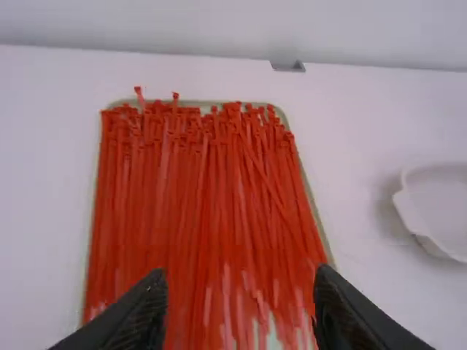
the tray @ (316, 207) left or right of hand = right
tool tip to the white dish @ (438, 215) (cm) = 41.5
the tray @ (316, 207) distance along gripper axis (cm) = 24.0
